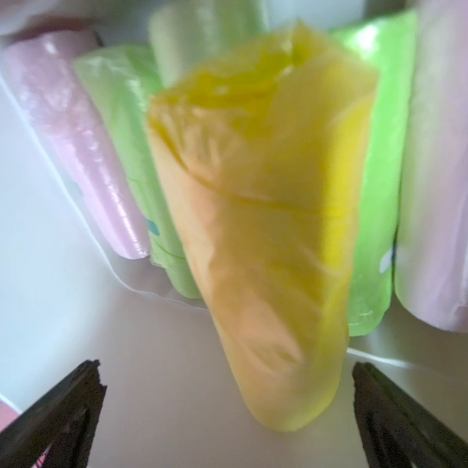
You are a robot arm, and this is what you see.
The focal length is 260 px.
From the hand's current position, the green roll at (x=117, y=72) is to the left.
The gripper, to aim squarely at the green roll at (x=117, y=72), must move in the image up.
The distance from the camera to the green roll at (x=117, y=72) is 113 millimetres.
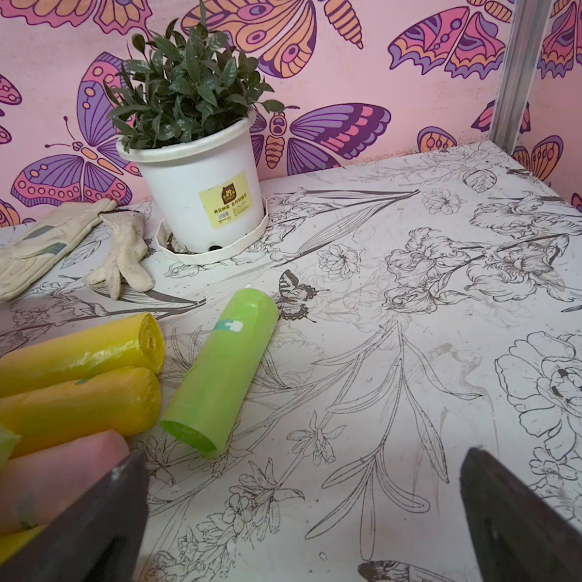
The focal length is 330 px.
From the hand's current position, the green roll at (x=198, y=421) is to the left.
The gripper, to aim squarely at the potted plant at (x=185, y=100), must move in the image up.
The distance from the camera to the potted plant at (x=185, y=100) is 334 millimetres.
